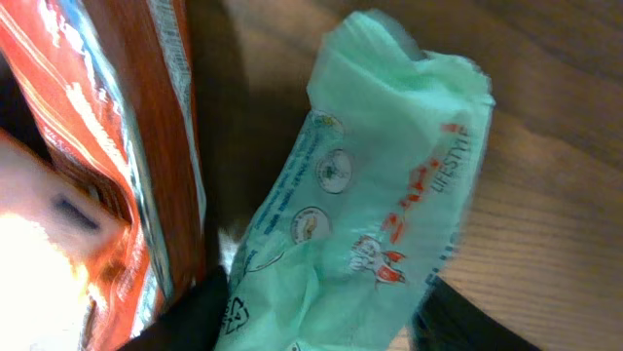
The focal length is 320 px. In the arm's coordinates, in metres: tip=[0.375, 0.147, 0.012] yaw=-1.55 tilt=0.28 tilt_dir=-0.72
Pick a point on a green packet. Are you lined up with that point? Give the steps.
Green packet: pixel (369, 195)
Spot straight below the gripper: (308, 290)
Error right in the picture: about 0.014 m
Error up in the picture: about 0.033 m
Picture right, in the arm's axes = (cos(yaw), sin(yaw)) = (cos(-1.55), sin(-1.55)) = (0.021, -1.000)
Picture up, in the arm's axes = (-sin(yaw), cos(yaw)) = (1.000, 0.021)
Move = error right * picture right + error up * picture up = 0.014 * (0.021, -1.000) + 0.033 * (1.000, 0.021) = (0.033, -0.013) m
New position = tip + move = (0.375, 0.147) + (0.033, -0.013) = (0.408, 0.134) m
Length of the move = sqrt(0.033^2 + (-0.013)^2) = 0.035 m
Lined up (within 0.02 m)? 0.035 >= 0.02, so no
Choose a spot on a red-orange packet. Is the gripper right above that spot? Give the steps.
Red-orange packet: pixel (146, 146)
Spot straight below the gripper: (308, 290)
Error right in the picture: about -0.034 m
Error up in the picture: about 0.047 m
Picture right, in the arm's axes = (cos(yaw), sin(yaw)) = (cos(-1.55), sin(-1.55)) = (0.021, -1.000)
Picture up, in the arm's axes = (-sin(yaw), cos(yaw)) = (1.000, 0.021)
Move = error right * picture right + error up * picture up = -0.034 * (0.021, -1.000) + 0.047 * (1.000, 0.021) = (0.046, 0.035) m
New position = tip + move = (0.375, 0.147) + (0.046, 0.035) = (0.421, 0.182) m
Length of the move = sqrt(0.046^2 + 0.035^2) = 0.058 m
Lined up (within 0.02 m)? 0.058 >= 0.02, so no
